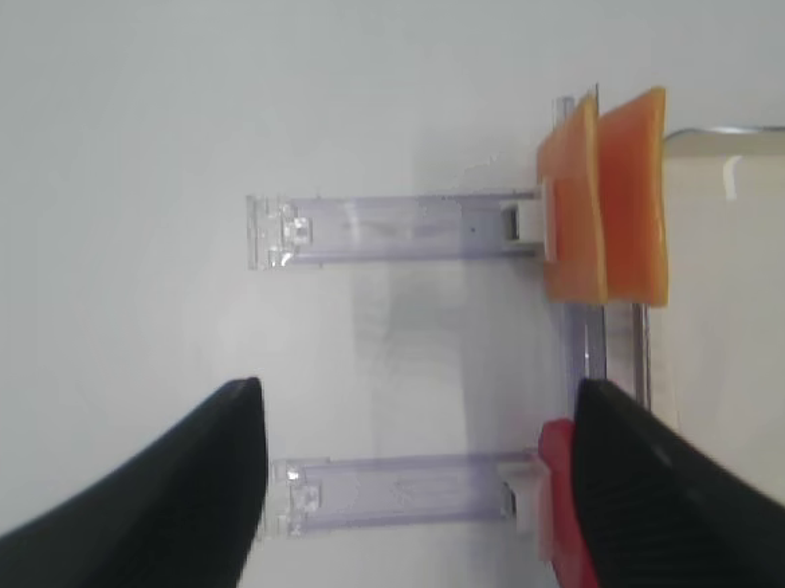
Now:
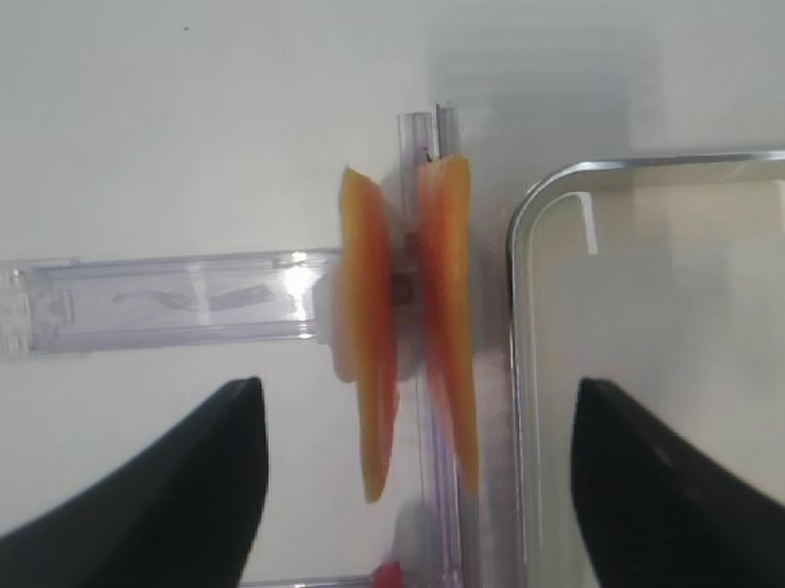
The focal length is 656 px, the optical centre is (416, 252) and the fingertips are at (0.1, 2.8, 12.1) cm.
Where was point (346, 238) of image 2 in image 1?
[585, 141]
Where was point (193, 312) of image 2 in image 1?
[399, 238]
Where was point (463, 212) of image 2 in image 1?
[660, 123]
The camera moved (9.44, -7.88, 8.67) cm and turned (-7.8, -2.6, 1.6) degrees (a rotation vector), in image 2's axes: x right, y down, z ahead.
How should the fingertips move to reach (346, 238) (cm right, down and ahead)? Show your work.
In image 1: (585, 141)
Lens distortion: small
Without the rotation = (585, 141) rotated by (7.8, 2.6, -1.6) degrees = (619, 39)
Parallax in x = 619 − 346 = 273 px
Pixels from centre = 619 − 416 = 203 px
Depth = (focal length × move right − pixels from centre × move ahead) ÷ parallax = (656 × 9.44 − 203 × 8.67) ÷ 273 = (6192.64 − 1760.01) ÷ 273 = 4432.63 ÷ 273 = 16.2 cm
Right of the camera = (x − centre x) × depth ÷ focal length = (346 − 416) × 16.2 ÷ 656 = -1.7 cm
Down from the camera = (y − centre y) × depth ÷ focal length = (238 − 252) × 16.2 ÷ 656 = -0.3 cm
Offset = (right, down, depth) − fingertips = (-1.7, -0.3, 16.2) − (0.1, 2.8, 12.1) = (-1.8, -3.1, 4.1) cm
Between the fingers? no
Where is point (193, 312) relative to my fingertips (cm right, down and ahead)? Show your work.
In image 1: (399, 238)
Lens distortion: small
Without the rotation = (399, 238) rotated by (7.8, 2.6, -1.6) degrees = (427, 148)
Parallax in x = 427 − 193 = 234 px
Pixels from centre = 427 − 416 = 11 px
Depth = (focal length × move right − pixels from centre × move ahead) ÷ parallax = (656 × 9.44 − 11 × 8.67) ÷ 234 = (6192.64 − 95.37) ÷ 234 = 6097.27 ÷ 234 = 26.1 cm
Right of the camera = (x − centre x) × depth ÷ focal length = (193 − 416) × 26.1 ÷ 656 = -8.9 cm
Down from the camera = (y − centre y) × depth ÷ focal length = (312 − 252) × 26.1 ÷ 656 = 2.4 cm
Offset = (right, down, depth) − fingertips = (-8.9, 2.4, 26.1) − (0.1, 2.8, 12.1) = (-9.0, -0.4, 14.0) cm
Between the fingers? no
